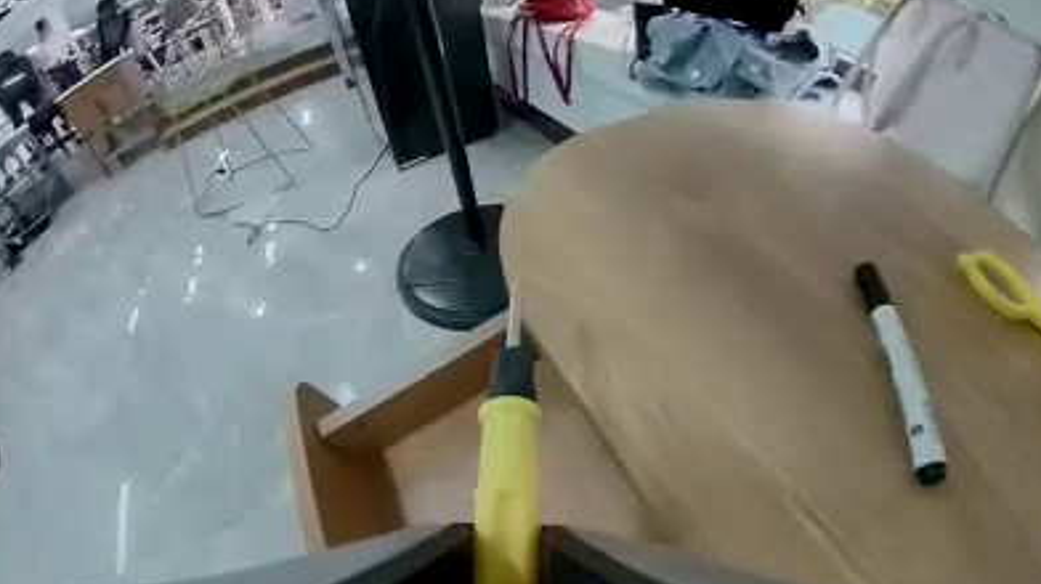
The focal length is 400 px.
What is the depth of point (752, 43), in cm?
50.6
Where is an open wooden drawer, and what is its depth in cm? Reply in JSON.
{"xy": [415, 434], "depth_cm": 32.4}
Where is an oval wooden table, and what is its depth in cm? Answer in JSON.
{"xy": [734, 325], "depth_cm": 20.9}
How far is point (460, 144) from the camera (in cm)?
70.5
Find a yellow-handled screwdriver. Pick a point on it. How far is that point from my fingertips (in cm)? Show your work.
Where the fingertips would meet: at (483, 516), depth ≈ 10.7 cm
Yellow-handled screwdriver: at (505, 534), depth ≈ 10.4 cm
Ahead = object depth − fingertip depth = 10.4 − 10.7 = -0.3 cm
Right of the fingertips ≈ 0.6 cm
Down from the fingertips ≈ 0.5 cm
Distance = √(ahead² + right² + down²) = √((-0.3)² + 0.6² + 0.5²) = 0.8 cm
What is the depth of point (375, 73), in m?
1.051
